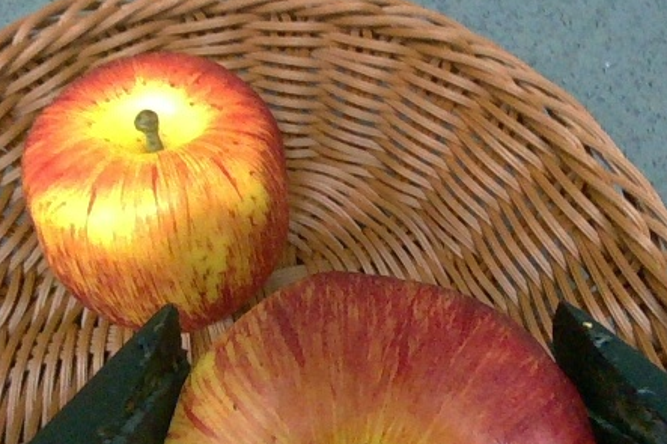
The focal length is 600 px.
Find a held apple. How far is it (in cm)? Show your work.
Position in the image: (384, 420)
Edge pixels: (178, 405), (583, 405)
Span in the image = 583 - 178 = 405 px
Physical span ≈ 5.5 cm
Distance from the camera = focal length * physical span / span in the image = 600 * 5.5 / 405 = 8.1 cm
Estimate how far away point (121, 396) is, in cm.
7.2
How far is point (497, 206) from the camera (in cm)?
19.7
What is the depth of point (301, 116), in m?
0.213
